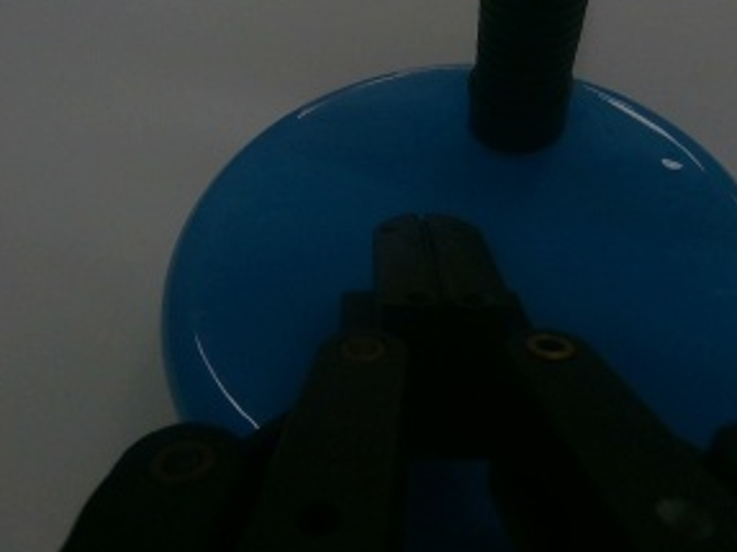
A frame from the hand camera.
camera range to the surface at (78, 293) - 0.155 metres
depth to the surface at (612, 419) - 0.060 metres
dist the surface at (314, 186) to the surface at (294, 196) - 0.006 metres
